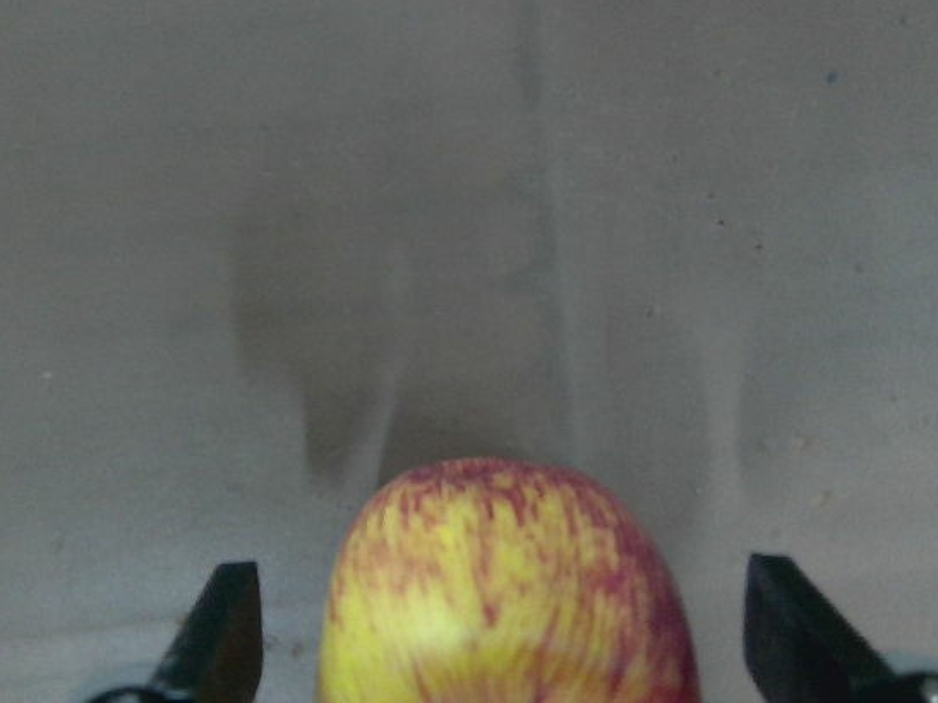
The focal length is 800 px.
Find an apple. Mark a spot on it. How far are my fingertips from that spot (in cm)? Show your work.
Where the fingertips would meet: pixel (497, 578), depth ≈ 16.0 cm
Apple: pixel (498, 582), depth ≈ 11.1 cm
Forward = object depth − fingertip depth = 11.1 − 16.0 = -4.9 cm
Right of the fingertips ≈ -0.4 cm
Down from the fingertips ≈ -1.7 cm
Straight-line distance = √(forward² + right² + down²) = √((-4.9)² + (-0.4)² + (-1.7)²) = 5.2 cm
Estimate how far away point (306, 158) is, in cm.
16.7
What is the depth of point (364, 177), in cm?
16.8
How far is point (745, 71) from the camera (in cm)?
16.8
